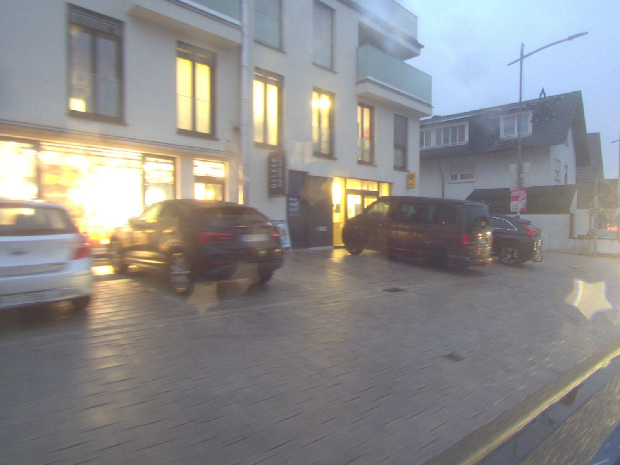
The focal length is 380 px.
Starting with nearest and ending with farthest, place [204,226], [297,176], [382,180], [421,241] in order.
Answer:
1. [204,226]
2. [421,241]
3. [297,176]
4. [382,180]

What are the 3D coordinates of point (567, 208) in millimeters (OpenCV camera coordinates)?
(14184, -1274, 20556)

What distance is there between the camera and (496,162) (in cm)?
2606

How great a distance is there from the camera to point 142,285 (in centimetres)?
684

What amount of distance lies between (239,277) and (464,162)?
83.1 feet

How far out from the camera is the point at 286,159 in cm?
1199

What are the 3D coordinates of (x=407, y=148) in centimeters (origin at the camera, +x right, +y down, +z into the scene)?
(467, -387, 1816)

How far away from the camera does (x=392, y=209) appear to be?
11521mm

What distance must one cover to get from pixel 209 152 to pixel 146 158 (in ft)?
5.32

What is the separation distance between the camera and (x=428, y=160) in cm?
2954

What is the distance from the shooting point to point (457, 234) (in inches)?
390

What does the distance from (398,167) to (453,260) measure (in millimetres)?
8222

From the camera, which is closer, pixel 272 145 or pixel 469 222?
pixel 469 222

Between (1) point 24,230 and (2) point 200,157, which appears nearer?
(1) point 24,230

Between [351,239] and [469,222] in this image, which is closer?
[469,222]

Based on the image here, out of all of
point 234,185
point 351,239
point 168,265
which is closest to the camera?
point 168,265

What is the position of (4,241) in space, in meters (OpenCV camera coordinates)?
(-3.31, 0.10, 4.33)

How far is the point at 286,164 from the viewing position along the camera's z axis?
1199cm

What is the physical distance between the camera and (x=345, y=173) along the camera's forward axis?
49.6 ft

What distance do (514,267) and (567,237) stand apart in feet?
38.3

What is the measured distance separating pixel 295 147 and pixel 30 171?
747 centimetres

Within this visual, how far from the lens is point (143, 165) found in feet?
40.5

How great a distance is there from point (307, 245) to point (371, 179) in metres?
4.59
